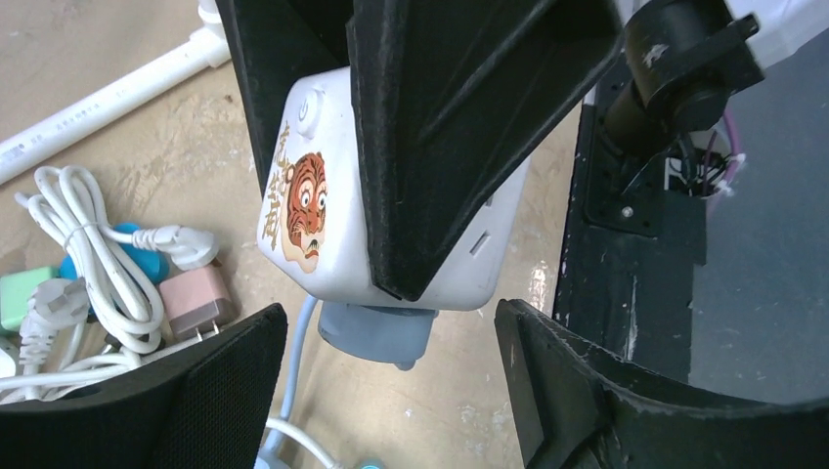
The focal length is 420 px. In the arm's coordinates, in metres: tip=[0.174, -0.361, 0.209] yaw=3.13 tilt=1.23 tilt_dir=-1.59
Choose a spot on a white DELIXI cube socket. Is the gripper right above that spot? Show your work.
White DELIXI cube socket: at (312, 241)
Spot straight below the gripper: (398, 307)
Offset right in the picture ≈ -0.018 m
Offset up in the picture ≈ 0.001 m
Picture right, in the arm's axes = (cos(yaw), sin(yaw)) = (cos(3.13), sin(3.13)) = (-1.000, 0.012)
Picture up, in the arm's axes = (-sin(yaw), cos(yaw)) = (-0.012, -1.000)
Move = offset right · picture right + offset up · picture up = -0.018 · (-1.000, 0.012) + 0.001 · (-0.012, -1.000) = (0.018, -0.001) m
Goal = tip + move = (0.174, -0.361) + (0.018, -0.001) = (0.192, -0.362) m
Length of the move = √(0.018² + (-0.001)²) = 0.018 m
Lined up (within 0.02 m)? 0.018 < 0.02, so yes
